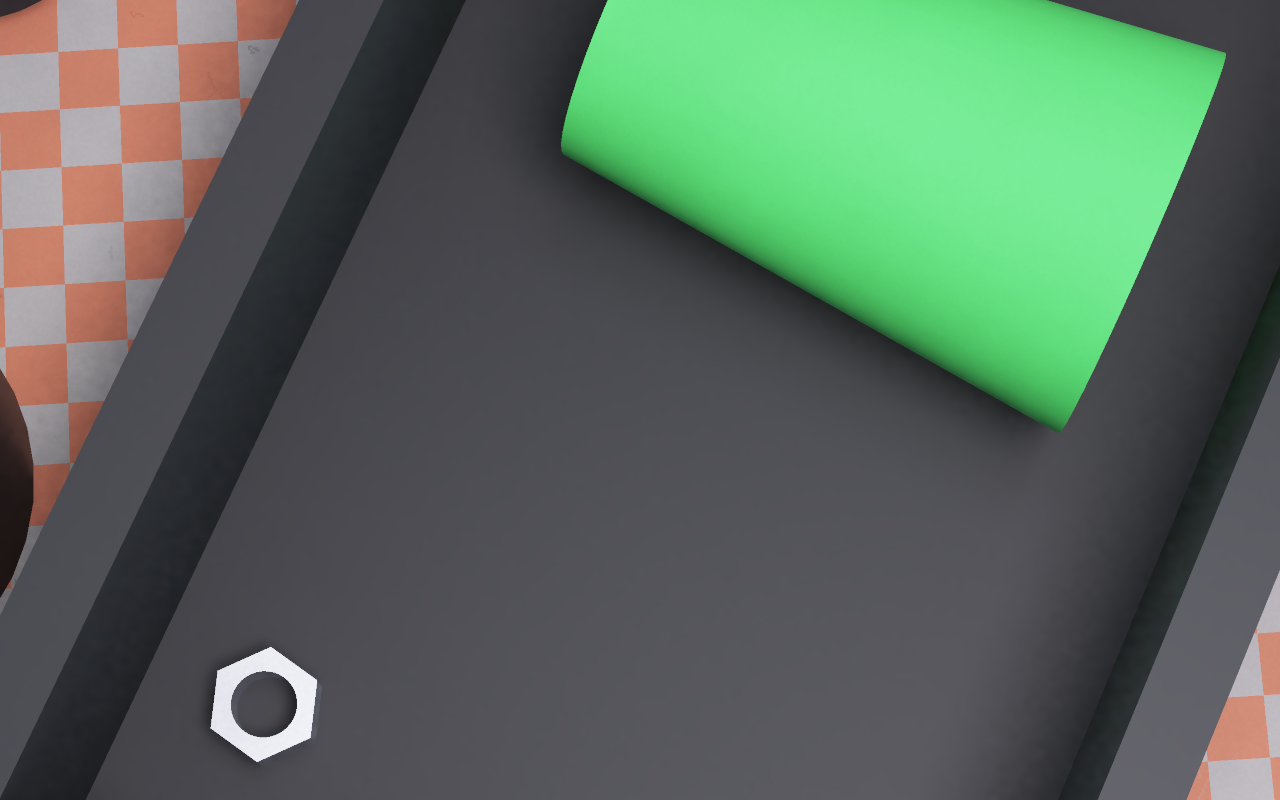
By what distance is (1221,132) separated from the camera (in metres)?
0.65

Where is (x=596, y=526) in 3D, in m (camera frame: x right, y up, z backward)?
(-0.009, -0.025, -0.635)

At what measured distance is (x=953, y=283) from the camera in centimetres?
58.2

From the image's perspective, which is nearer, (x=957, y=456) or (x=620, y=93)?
(x=620, y=93)

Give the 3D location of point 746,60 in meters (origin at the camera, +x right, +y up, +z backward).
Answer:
(0.019, 0.061, -0.583)

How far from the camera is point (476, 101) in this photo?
65.3 centimetres

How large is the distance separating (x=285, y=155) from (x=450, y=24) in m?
0.09

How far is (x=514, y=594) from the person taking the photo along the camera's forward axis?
2.074 ft

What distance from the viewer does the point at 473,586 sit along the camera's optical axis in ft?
2.08

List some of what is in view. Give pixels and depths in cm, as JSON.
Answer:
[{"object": "cup", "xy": [910, 162], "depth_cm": 57.7}]

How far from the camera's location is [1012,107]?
576 millimetres

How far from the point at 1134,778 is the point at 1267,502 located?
5.4cm

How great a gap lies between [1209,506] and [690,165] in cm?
11.3

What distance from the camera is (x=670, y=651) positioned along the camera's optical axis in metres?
0.63

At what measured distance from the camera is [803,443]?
0.64 meters

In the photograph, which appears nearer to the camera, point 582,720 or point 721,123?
point 721,123

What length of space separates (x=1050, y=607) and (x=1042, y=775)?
3.3 cm
